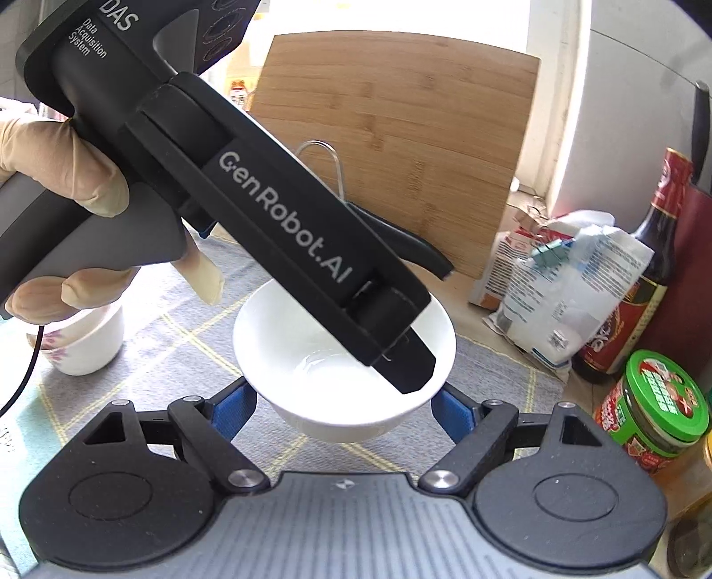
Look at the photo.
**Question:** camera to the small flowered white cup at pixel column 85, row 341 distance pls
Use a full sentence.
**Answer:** The small flowered white cup at pixel column 85, row 341 has a depth from the camera of 20.1 cm.

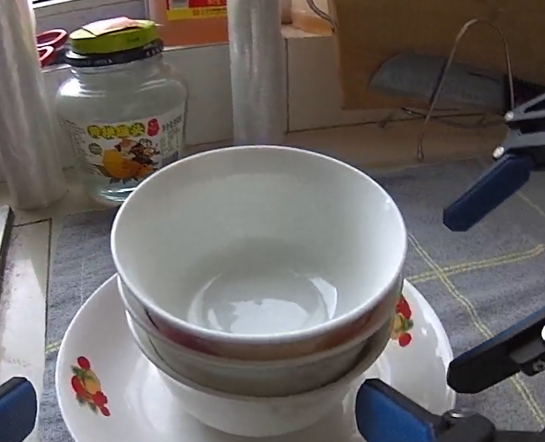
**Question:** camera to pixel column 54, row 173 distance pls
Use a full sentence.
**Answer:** Pixel column 54, row 173 has a depth from the camera of 41.6 cm.

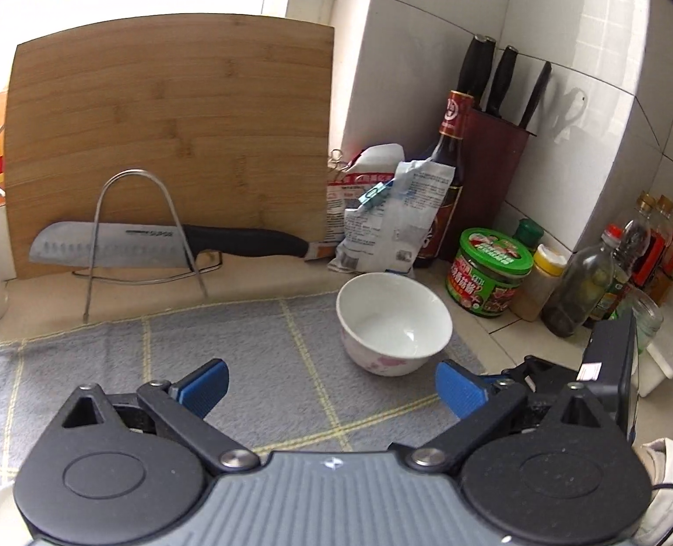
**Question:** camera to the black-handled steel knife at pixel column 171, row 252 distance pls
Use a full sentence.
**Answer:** The black-handled steel knife at pixel column 171, row 252 has a depth from the camera of 28.6 cm.

